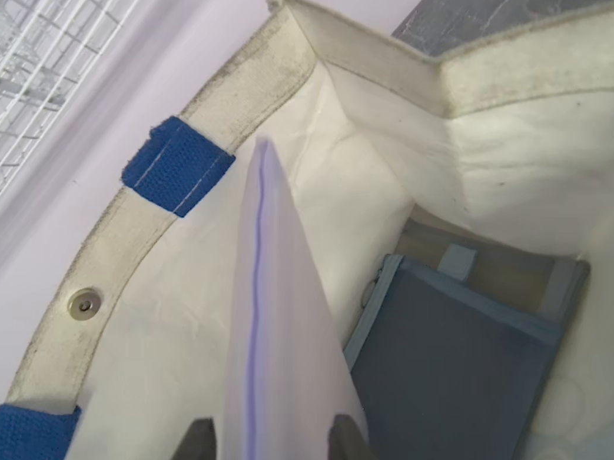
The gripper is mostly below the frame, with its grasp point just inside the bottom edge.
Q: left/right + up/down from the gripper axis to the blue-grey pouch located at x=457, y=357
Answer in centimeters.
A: 13 centimeters right / 11 centimeters down
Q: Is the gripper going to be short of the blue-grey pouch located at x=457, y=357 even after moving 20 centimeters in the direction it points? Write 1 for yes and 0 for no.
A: 0
